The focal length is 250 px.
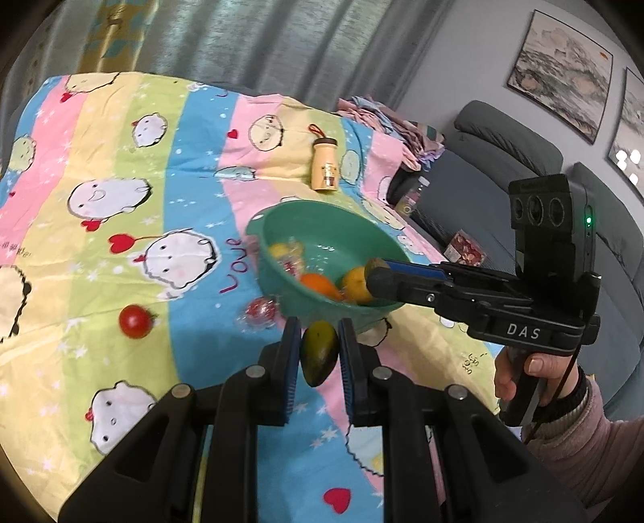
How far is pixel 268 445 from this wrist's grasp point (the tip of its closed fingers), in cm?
12.3

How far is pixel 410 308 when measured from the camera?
37.9cm

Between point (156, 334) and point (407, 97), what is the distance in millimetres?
1678

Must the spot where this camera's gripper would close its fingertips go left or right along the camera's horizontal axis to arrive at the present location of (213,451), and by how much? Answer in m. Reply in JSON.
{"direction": "left", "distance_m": 0.027}

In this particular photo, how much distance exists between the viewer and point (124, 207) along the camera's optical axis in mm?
289

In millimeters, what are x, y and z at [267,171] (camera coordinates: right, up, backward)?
(-138, 230, -580)

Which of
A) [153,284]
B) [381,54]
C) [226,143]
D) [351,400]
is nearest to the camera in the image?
[351,400]

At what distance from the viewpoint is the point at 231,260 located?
312 mm

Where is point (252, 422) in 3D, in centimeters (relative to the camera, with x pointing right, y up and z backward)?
(-2.1, -4.7, -6.0)

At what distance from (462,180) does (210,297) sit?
3.064ft

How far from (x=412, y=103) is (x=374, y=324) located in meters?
1.50

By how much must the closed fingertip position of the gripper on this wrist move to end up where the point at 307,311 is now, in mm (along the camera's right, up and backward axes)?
(-15, -13, -111)

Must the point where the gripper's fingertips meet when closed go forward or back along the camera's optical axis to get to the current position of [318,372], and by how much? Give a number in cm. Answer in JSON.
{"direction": "back", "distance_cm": 2.8}

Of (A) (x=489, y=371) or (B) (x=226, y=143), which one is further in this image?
(B) (x=226, y=143)

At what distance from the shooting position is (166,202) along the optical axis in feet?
1.13

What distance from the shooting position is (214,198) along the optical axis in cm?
40.8

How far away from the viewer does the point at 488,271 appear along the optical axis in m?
0.17

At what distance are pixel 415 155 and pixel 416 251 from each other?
1.280 feet

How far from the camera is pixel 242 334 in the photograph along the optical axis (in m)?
0.24

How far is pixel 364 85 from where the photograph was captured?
1106mm

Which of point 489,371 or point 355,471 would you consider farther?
point 489,371

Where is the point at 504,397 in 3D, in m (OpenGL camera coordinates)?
(0.149, -0.111, -0.139)

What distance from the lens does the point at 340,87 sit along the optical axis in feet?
3.34

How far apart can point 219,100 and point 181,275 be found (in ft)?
1.43

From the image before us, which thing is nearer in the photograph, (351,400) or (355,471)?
(351,400)

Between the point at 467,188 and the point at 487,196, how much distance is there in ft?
0.29

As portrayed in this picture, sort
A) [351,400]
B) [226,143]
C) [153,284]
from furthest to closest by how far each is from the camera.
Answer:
[226,143] > [153,284] > [351,400]
